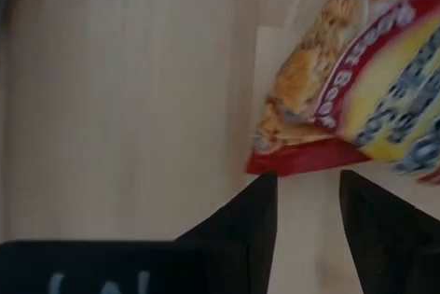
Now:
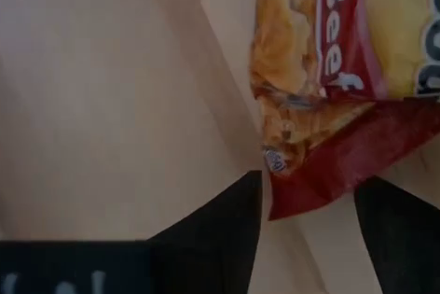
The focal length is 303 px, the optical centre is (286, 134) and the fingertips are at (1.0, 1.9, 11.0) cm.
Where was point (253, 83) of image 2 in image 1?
[270, 95]
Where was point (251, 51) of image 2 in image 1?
[276, 75]
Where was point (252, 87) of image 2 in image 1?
[267, 96]
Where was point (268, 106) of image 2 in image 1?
[271, 111]
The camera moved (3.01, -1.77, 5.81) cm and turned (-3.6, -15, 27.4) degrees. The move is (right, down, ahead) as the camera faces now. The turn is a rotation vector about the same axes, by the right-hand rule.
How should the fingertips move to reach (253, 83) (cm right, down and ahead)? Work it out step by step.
In image 1: (270, 95)
Lens distortion: small
With the camera's turn undone = (270, 95) rotated by (3.6, 15, -27.4) degrees = (326, 69)
Shift in x = 326 - 253 = 73 px
Pixels from centre = 326 - 286 = 40 px
Depth = (focal length * move right - pixels from centre * move ahead) / shift = (303 * 3.01 - 40 * 5.81) / 73 = (912.03 - 232.4) / 73 = 679.63 / 73 = 9.3 cm
Right of the camera = (x - centre x) * depth / focal length = (253 - 286) * 9.3 / 303 = -1.0 cm
Down from the camera = (y - centre y) * depth / focal length = (83 - 134) * 9.3 / 303 = -1.6 cm
Offset = (right, down, depth) - fingertips = (-1.0, -1.6, 9.3) - (1.0, 1.9, 11.0) = (-2.0, -3.5, -1.7) cm
If I closed now, would that point be between the fingertips? no
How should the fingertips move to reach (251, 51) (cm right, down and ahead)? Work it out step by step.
In image 1: (276, 75)
Lens distortion: small
With the camera's turn undone = (276, 75) rotated by (3.6, 15, -27.4) degrees = (322, 47)
Shift in x = 322 - 251 = 71 px
Pixels from centre = 322 - 286 = 36 px
Depth = (focal length * move right - pixels from centre * move ahead) / shift = (303 * 3.01 - 36 * 5.81) / 71 = (912.03 - 209.16) / 71 = 702.87 / 71 = 9.9 cm
Right of the camera = (x - centre x) * depth / focal length = (251 - 286) * 9.9 / 303 = -1.1 cm
Down from the camera = (y - centre y) * depth / focal length = (51 - 134) * 9.9 / 303 = -2.7 cm
Offset = (right, down, depth) - fingertips = (-1.1, -2.7, 9.9) - (1.0, 1.9, 11.0) = (-2.1, -4.6, -1.1) cm
If I closed now, would that point be between the fingertips? no
